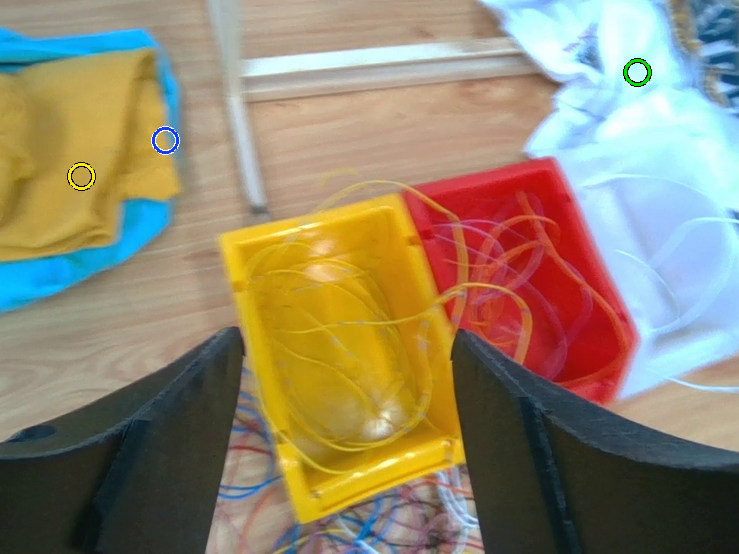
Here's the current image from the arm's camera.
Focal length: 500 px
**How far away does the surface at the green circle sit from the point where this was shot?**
0.417 meters

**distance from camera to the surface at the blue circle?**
0.335 meters

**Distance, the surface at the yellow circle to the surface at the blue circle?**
0.062 meters

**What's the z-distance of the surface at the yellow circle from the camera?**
0.295 meters

